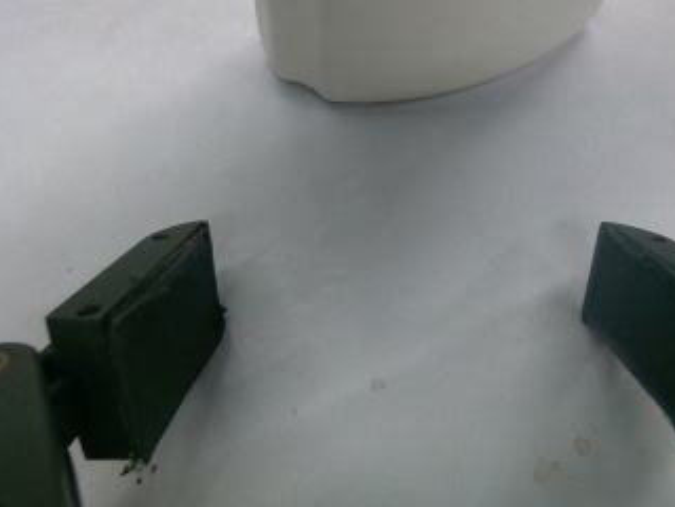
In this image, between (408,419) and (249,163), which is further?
(249,163)

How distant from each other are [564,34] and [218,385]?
0.132 metres

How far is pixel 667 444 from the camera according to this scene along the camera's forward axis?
87 mm

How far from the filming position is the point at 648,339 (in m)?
0.071

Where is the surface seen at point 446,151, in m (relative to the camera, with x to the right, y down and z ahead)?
(0.029, -0.027, 0.119)

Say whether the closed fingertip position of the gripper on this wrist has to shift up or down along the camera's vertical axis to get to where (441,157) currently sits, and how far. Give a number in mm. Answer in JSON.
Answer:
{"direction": "up", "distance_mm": 33}

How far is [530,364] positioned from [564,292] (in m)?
0.019

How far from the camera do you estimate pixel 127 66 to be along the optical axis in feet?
0.446

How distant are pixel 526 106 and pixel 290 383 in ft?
0.315

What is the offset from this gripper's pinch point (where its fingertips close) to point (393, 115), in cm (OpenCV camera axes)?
(-0.3, -4.5, 1.2)

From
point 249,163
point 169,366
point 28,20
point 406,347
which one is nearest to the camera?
point 169,366

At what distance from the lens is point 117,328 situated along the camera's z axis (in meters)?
0.064

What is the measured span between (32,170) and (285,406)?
89mm

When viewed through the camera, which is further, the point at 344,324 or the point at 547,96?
the point at 547,96

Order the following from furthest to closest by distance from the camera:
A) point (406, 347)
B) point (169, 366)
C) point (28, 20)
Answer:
point (28, 20), point (406, 347), point (169, 366)

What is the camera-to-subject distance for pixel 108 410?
0.065 meters

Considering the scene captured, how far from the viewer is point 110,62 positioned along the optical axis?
0.137 meters

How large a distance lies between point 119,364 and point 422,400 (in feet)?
0.190

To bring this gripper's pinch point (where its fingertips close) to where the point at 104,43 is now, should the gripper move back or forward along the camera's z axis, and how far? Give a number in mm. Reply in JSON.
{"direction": "forward", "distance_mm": 28}

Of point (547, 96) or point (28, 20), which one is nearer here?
point (547, 96)

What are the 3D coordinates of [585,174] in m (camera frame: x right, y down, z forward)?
(0.064, -0.021, 0.114)

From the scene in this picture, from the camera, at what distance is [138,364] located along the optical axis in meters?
0.068

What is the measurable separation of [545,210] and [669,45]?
0.074 m

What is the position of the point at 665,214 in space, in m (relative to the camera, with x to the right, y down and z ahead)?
(0.082, -0.010, 0.108)

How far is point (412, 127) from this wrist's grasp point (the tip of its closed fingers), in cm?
4.3

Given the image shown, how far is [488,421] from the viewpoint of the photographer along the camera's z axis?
0.300 ft

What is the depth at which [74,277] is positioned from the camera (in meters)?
0.110
